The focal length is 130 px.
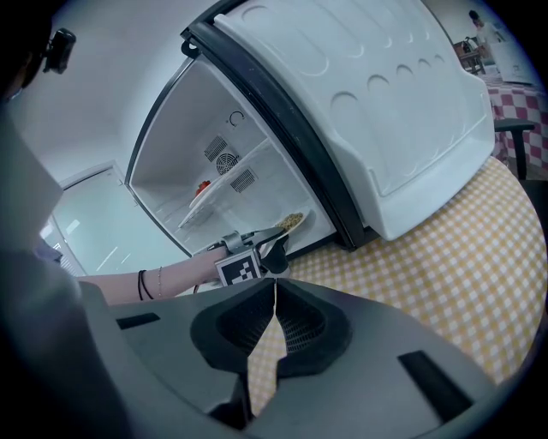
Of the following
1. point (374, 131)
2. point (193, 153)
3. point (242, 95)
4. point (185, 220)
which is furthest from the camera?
point (193, 153)

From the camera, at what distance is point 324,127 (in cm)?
11.7

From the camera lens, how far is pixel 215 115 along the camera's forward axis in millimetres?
302

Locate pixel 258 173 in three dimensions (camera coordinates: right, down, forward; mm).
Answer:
(-57, -139, 420)

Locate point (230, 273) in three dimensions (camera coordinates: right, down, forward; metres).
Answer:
(-0.056, 0.073, 0.151)

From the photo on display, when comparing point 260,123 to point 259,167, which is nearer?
point 260,123

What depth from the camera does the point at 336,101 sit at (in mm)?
102

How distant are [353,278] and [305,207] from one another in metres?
0.244

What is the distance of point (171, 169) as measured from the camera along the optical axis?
358 millimetres

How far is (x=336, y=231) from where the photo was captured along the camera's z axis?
24.6 cm

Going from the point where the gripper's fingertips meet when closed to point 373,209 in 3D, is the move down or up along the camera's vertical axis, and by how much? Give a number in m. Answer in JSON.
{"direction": "up", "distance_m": 0.059}

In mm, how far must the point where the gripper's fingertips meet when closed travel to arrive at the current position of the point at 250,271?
65

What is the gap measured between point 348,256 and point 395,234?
0.126 meters

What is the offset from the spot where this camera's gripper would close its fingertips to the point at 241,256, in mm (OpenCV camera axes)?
(-36, 1, 53)

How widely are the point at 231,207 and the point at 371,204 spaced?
0.464 metres

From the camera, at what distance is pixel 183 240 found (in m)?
0.336

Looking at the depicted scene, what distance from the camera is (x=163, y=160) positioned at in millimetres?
294

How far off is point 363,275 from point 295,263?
0.172 metres

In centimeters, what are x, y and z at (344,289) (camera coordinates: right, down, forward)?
(12.2, 13.1, 19.4)

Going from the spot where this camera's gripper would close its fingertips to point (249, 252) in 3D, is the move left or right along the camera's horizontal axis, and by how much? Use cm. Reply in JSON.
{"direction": "left", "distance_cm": 2.7}

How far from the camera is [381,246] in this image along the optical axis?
198 millimetres

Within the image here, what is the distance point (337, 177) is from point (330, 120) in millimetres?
66

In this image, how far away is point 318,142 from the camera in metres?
0.132

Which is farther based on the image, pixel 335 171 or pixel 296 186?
pixel 296 186

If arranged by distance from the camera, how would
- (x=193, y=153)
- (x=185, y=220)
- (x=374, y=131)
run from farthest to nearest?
(x=193, y=153) → (x=185, y=220) → (x=374, y=131)

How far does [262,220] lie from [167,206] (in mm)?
335

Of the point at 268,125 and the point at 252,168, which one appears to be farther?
the point at 252,168
